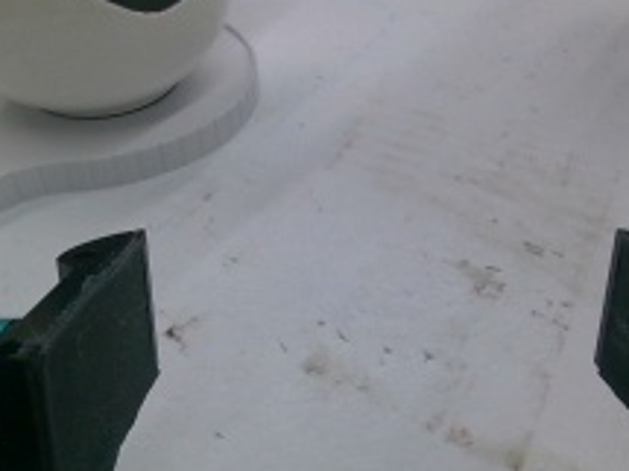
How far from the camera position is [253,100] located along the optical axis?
1.075 feet

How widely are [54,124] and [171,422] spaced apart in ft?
0.54

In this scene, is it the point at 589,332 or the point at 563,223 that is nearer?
the point at 589,332

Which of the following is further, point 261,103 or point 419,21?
point 419,21

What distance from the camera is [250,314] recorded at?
228 mm

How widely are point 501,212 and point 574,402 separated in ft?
0.32

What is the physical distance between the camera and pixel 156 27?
0.26 meters

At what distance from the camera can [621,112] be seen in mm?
341

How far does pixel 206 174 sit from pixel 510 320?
0.15m

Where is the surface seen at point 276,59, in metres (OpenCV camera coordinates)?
(-0.022, -0.101, 0.370)

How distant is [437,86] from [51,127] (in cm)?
20.0

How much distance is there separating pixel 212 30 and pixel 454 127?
0.418 ft

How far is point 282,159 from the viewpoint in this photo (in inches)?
11.74

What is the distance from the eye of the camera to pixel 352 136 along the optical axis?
315 mm

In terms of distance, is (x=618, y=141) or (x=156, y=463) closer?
(x=156, y=463)

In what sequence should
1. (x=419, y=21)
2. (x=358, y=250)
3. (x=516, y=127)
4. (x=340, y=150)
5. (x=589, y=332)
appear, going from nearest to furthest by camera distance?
(x=589, y=332)
(x=358, y=250)
(x=340, y=150)
(x=516, y=127)
(x=419, y=21)

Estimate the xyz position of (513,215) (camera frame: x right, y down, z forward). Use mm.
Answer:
(86, -9, 273)

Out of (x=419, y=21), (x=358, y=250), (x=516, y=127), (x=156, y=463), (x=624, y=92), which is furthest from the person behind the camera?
(x=419, y=21)

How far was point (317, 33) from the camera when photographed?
0.40m

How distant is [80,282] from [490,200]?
224mm

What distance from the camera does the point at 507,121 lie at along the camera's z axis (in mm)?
328

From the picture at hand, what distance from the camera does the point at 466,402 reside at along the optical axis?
0.20 meters

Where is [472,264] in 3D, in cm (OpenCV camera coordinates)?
(6.2, 1.2, 25.0)
